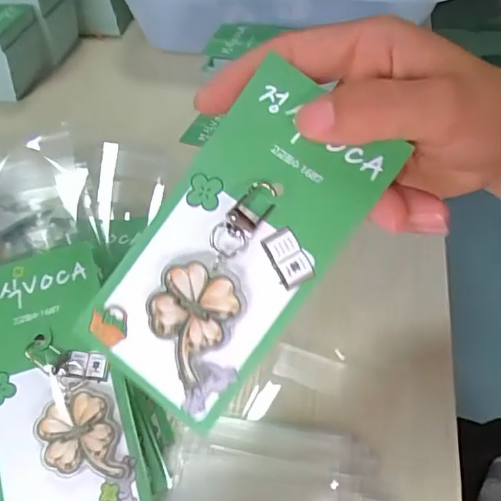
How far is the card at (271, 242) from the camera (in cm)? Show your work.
Edge pixels: (326, 91), (124, 372)
True size ≈ 12.8 cm
Size in the image = √((326 − 124)² + (372 − 91)²) = 346 px
Focal length ≈ 520 px
Depth = focal length × true size ÷ size in the image = 520 × 12.8 ÷ 346 = 19.2 cm
